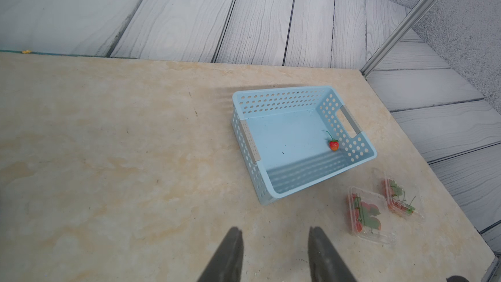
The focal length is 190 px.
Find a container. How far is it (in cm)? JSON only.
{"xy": [368, 210], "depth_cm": 41.6}
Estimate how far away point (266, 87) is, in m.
0.55
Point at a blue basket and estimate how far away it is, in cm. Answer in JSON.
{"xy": [284, 119], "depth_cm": 49.7}
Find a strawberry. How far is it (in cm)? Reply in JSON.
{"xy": [333, 143], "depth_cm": 49.9}
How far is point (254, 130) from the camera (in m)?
0.45
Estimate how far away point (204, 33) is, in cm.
47.2
